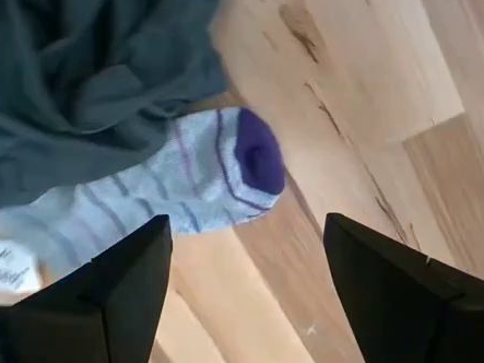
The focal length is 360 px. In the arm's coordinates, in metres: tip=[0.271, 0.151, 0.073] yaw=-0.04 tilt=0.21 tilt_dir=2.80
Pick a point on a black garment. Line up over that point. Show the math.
Black garment: at (58, 58)
Spot straight below the gripper: (269, 166)
Offset right in the image ≈ -0.087 m
Offset up in the image ≈ 0.050 m
Image right, in the arm's axes = (cos(yaw), sin(yaw)) = (cos(-0.04), sin(-0.04)) = (0.999, -0.040)
Image up, in the arm's axes = (-sin(yaw), cos(yaw)) = (0.040, 0.999)
Move = offset right * image right + offset up * image up = -0.087 * (0.999, -0.040) + 0.050 * (0.040, 0.999) = (-0.085, 0.053) m
Goal = tip + move = (0.271, 0.151) + (-0.085, 0.053) = (0.186, 0.204) m
Length of the move = sqrt((-0.085)^2 + 0.053^2) = 0.100 m
Lined up already (within 0.02 m)? 0.100 >= 0.02, so no
